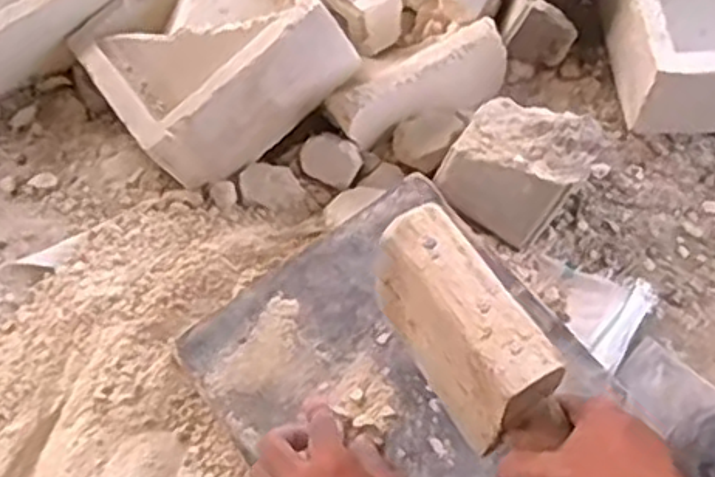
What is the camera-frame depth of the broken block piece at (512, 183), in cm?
76.0
